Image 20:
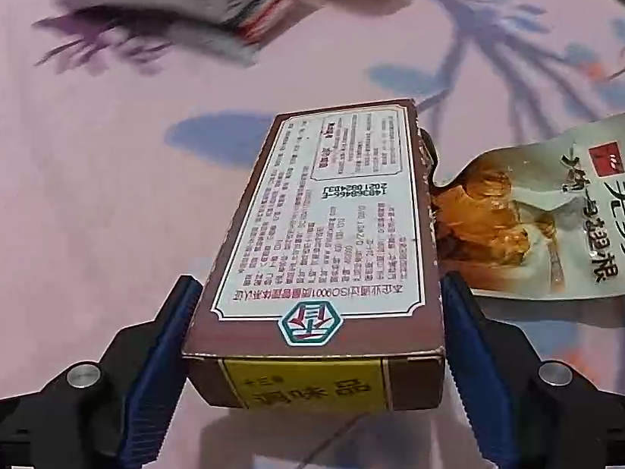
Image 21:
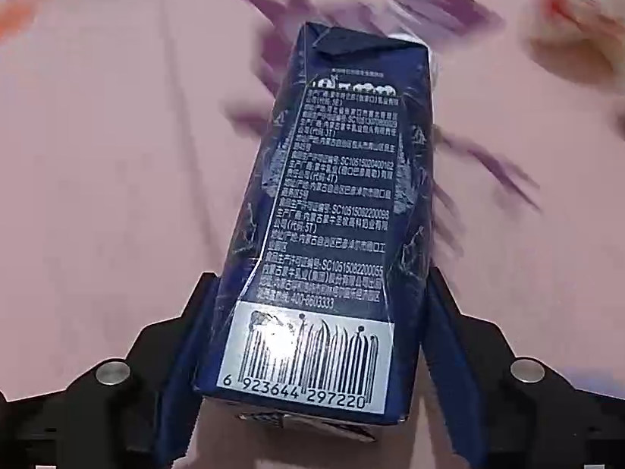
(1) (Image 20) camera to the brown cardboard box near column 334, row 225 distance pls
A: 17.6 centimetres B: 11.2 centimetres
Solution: B
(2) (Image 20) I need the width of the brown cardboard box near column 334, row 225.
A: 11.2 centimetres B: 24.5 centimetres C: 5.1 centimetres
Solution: C
